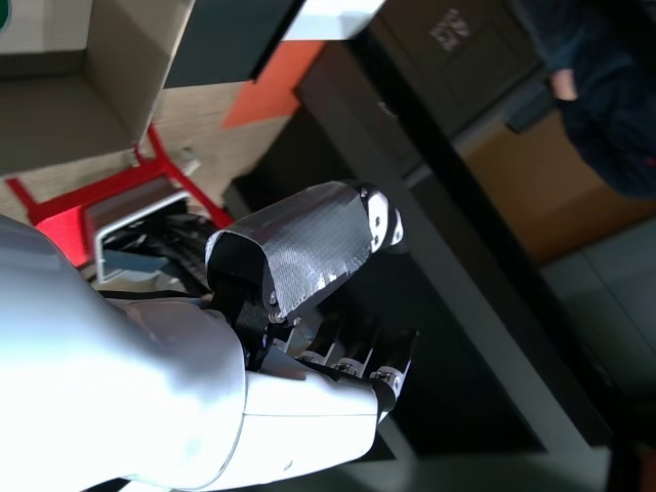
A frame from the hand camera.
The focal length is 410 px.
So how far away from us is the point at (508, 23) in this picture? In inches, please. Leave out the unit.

58

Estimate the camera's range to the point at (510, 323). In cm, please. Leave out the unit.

203

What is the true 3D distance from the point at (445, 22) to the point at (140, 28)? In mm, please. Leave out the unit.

1615

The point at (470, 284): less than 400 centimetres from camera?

yes

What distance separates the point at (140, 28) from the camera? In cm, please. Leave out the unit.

31

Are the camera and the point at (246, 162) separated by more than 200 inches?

no

